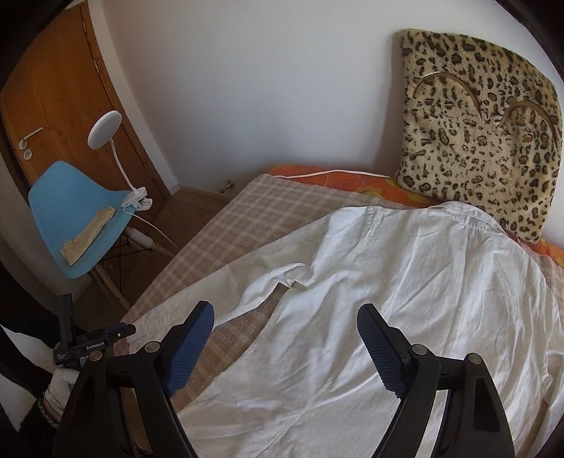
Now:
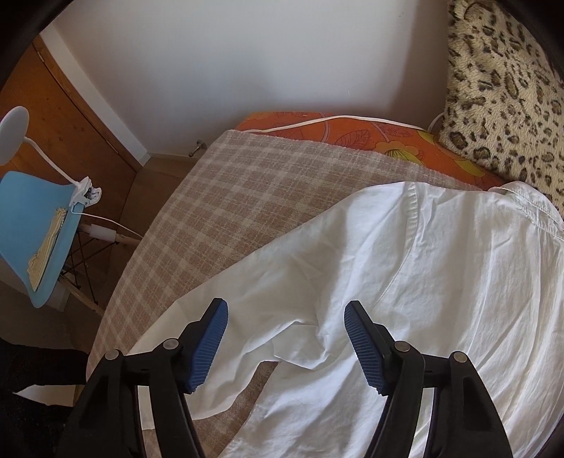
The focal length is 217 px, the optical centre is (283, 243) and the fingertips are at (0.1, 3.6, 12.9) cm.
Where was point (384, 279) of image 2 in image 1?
[349, 250]
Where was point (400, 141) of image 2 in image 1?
[372, 185]
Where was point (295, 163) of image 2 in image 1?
[305, 197]
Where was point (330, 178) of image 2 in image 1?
[325, 205]
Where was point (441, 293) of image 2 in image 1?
[382, 258]
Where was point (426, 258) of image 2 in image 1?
[374, 242]
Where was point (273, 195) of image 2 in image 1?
[291, 213]
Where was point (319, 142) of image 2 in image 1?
[321, 186]
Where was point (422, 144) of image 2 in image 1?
[386, 186]
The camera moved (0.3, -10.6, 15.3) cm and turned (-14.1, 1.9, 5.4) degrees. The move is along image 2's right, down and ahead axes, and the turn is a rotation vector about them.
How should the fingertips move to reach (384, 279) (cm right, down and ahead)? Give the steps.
In image 1: (349, 250)
Lens distortion: small
Without the rotation = (349, 250) rotated by (14.1, -1.9, -5.4) degrees = (341, 190)
Shift in y = 190 - 279 = -89 px
Pixels from centre = 190 - 243 = -53 px
Depth = (focal length · move down - pixels from centre · move ahead) / shift = (217 · (-10.6) - (-53) · 15.3) / (-89) = (-2300.2 - (-810.9)) / (-89) = -1489.3 / (-89) = 16.7 cm
Right of the camera ≈ 8.5 cm
Down from the camera ≈ 3.0 cm
From the fingertips = (right, down, depth) - fingertips = (8.5, 3.0, 16.7) - (0.1, 3.6, 12.9) = (8.4, -0.6, 3.8) cm
Would the fingertips close on that exact spot? no
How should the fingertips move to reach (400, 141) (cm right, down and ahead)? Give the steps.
In image 1: (372, 185)
Lens distortion: too large to triangulate
Depth by eye ≈ 23.6 cm
Right of the camera ≈ 15.6 cm
Down from the camera ≈ -13.6 cm
From the fingertips = (right, down, depth) - fingertips = (15.6, -13.6, 23.6) - (0.1, 3.6, 12.9) = (15.5, -17.2, 10.7) cm
Would the fingertips close on that exact spot? no
